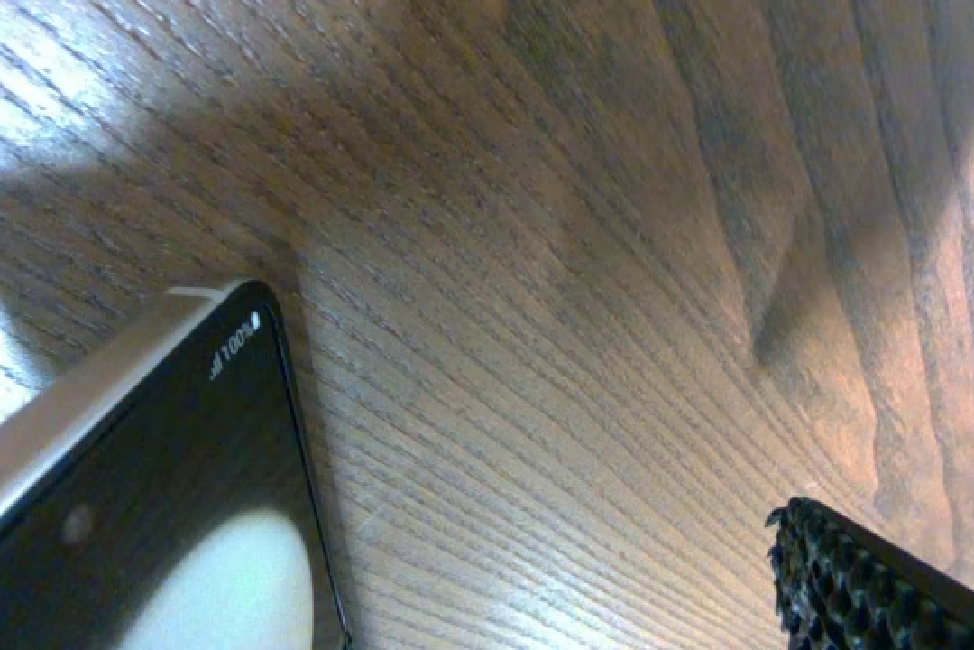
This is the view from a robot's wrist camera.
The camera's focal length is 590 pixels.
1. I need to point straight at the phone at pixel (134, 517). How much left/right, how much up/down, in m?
0.037 m to the left and 0.031 m up
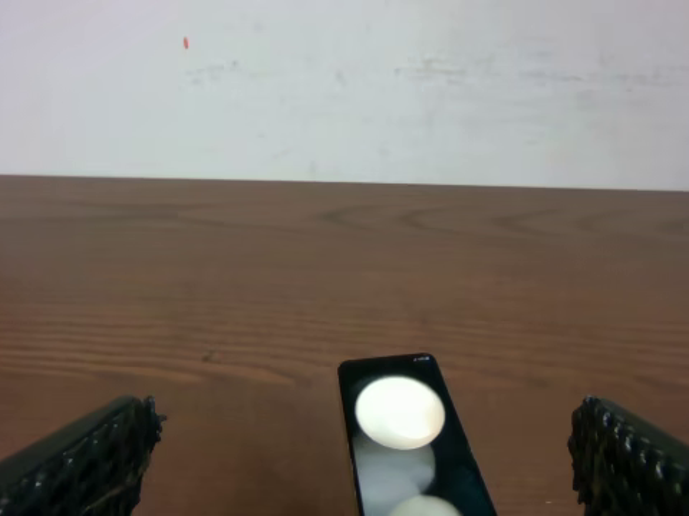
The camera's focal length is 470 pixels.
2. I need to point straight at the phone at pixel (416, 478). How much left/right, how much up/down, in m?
0.029 m to the right and 0.149 m down
